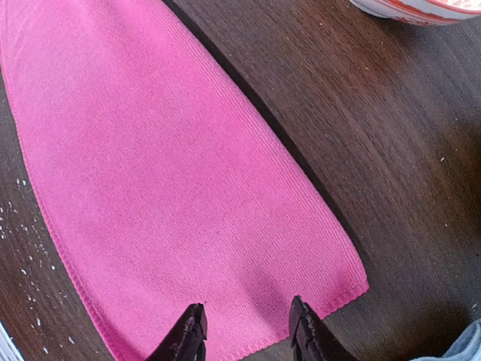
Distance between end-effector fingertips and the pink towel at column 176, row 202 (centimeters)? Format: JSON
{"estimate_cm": 6.7}
